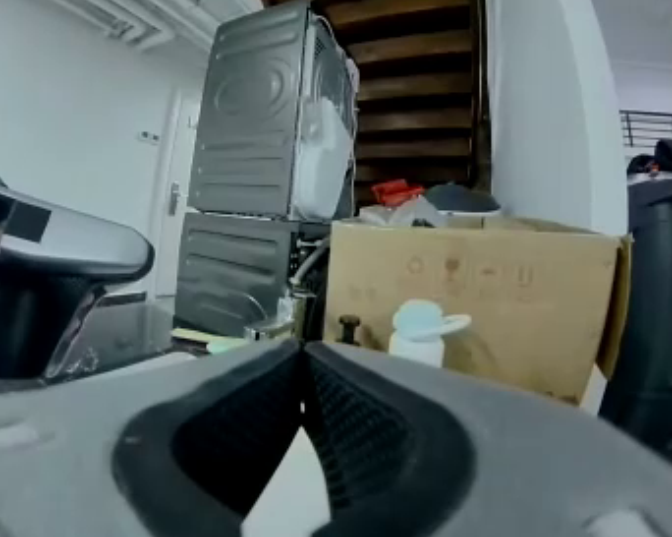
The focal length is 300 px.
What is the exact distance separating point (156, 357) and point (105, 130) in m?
2.39

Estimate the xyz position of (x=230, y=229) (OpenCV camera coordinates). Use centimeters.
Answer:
(-38.4, -13.5, 103.9)

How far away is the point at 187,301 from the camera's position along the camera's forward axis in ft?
3.78

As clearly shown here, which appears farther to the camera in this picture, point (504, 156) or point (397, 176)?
point (397, 176)

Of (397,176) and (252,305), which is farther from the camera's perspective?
(397,176)

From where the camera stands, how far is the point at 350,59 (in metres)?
1.24

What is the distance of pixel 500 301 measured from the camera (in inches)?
20.00

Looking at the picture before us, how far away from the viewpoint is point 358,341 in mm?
615

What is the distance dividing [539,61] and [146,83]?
2.96 meters

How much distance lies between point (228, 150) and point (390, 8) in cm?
135.6

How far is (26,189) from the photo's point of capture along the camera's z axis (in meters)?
1.43

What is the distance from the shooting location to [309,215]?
3.382ft

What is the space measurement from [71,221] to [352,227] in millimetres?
501

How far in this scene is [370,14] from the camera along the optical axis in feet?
4.54

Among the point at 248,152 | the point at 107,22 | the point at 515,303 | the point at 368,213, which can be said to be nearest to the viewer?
the point at 515,303

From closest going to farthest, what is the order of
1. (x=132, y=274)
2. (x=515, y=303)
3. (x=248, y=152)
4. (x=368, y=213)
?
(x=132, y=274) → (x=515, y=303) → (x=368, y=213) → (x=248, y=152)

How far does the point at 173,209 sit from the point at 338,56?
2356mm

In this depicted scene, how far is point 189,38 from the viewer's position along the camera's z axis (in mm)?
1890

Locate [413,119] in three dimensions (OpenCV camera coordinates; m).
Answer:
(0.619, -1.101, 2.051)

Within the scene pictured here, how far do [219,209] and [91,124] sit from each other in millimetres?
1892

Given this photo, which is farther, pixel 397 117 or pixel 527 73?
pixel 397 117

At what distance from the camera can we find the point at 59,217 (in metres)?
0.11

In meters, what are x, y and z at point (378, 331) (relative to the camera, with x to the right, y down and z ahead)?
(0.083, 0.124, 0.599)
